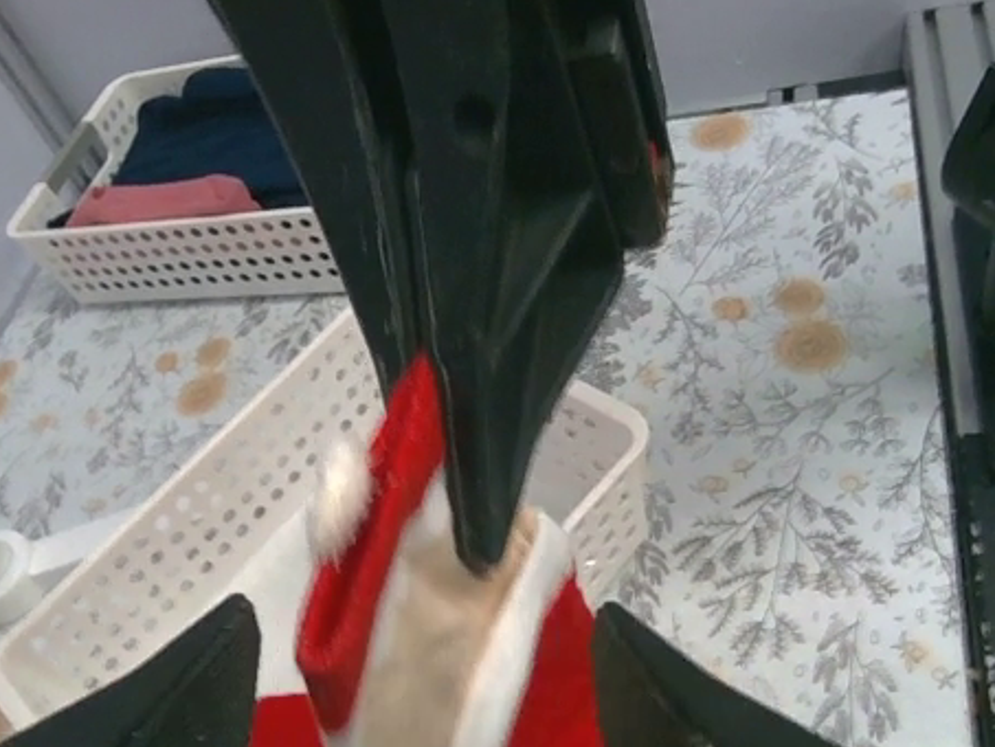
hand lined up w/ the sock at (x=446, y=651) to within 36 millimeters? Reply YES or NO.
YES

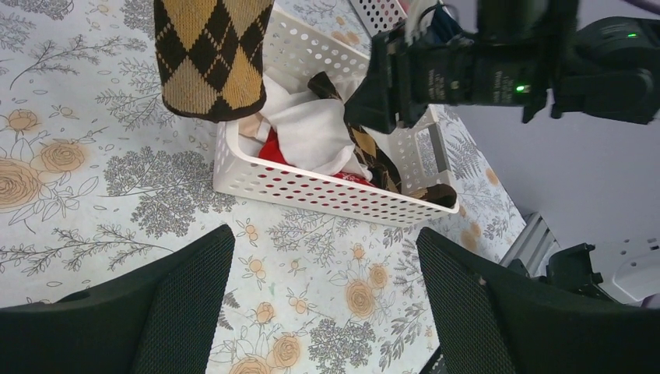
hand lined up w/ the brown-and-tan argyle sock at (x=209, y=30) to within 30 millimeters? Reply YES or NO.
NO

